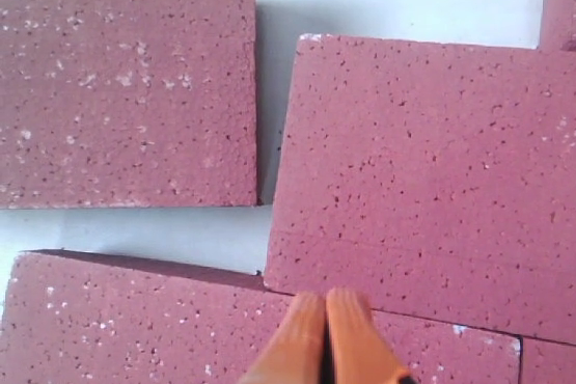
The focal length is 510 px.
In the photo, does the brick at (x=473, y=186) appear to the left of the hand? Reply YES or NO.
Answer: NO.
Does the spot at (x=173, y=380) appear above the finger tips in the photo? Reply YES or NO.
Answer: NO.
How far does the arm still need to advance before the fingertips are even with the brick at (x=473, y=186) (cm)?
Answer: 10.1 cm.
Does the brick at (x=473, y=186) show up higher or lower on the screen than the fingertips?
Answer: Higher.
